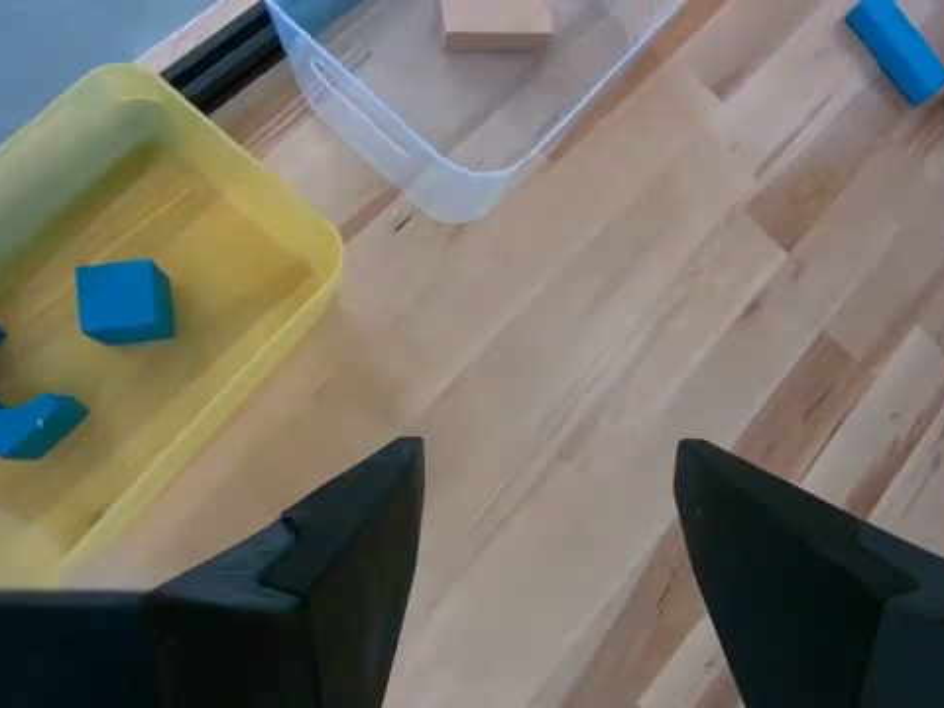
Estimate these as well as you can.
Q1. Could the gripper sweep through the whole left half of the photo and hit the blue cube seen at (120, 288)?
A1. Yes

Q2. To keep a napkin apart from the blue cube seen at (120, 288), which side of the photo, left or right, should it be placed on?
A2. Right

